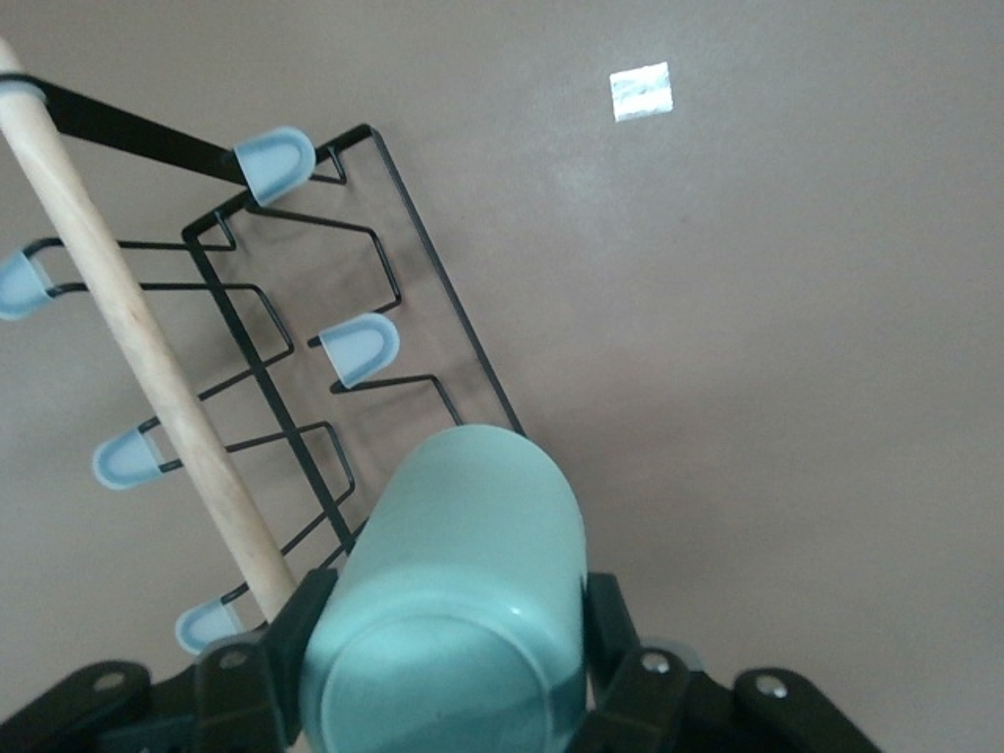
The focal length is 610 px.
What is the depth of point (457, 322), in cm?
35.5
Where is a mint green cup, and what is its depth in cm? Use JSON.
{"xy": [444, 650], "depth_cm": 11.8}
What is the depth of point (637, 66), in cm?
32.0
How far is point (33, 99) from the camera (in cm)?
18.2
